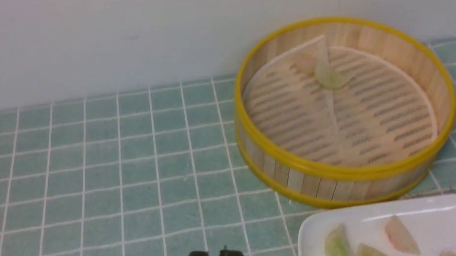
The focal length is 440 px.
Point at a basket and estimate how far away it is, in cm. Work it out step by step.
Pixel: (339, 146)
Endpoints: (235, 113), (455, 110)
Size in the image = √((455 − 235)² + (113 − 110)²) = 220 px
True size ≈ 25.3 cm
Depth = focal length × true size ÷ size in the image = 440 × 25.3 ÷ 220 = 50.6 cm
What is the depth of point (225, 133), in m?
0.598
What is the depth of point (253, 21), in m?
0.599
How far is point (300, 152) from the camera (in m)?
0.535
